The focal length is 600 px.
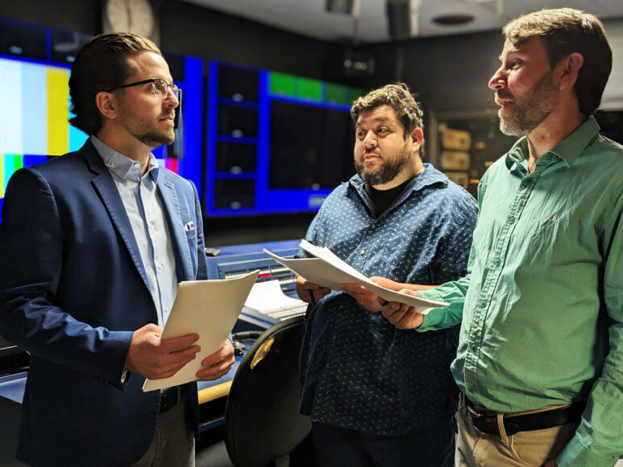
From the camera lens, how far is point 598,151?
3.70 feet

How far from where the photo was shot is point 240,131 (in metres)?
5.11

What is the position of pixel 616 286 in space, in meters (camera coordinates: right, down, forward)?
(0.53, 0.09, 1.03)

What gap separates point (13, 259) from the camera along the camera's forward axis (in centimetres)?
114

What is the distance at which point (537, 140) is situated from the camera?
4.03 feet

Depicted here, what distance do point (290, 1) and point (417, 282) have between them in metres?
3.97

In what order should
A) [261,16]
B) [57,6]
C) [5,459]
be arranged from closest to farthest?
[5,459] → [57,6] → [261,16]

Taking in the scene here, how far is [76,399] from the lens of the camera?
1207 millimetres

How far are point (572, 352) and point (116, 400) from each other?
899 millimetres

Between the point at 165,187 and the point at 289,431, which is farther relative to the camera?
the point at 289,431

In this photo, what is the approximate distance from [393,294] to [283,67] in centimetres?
505

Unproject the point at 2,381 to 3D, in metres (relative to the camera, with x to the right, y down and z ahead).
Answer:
(-0.88, 0.42, 1.74)

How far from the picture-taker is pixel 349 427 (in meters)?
1.52

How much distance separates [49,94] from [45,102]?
0.07 meters

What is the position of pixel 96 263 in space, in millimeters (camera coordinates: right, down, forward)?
(-427, 59, 1199)

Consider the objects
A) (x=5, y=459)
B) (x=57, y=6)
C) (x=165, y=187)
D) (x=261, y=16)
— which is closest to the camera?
(x=165, y=187)

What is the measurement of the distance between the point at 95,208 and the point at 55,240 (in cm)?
10

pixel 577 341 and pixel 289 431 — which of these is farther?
pixel 289 431

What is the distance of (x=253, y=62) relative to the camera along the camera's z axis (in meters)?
5.53

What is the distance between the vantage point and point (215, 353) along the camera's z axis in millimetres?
1277

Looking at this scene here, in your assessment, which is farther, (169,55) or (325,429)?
(169,55)

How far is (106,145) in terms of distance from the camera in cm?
133

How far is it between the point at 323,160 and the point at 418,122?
4194mm
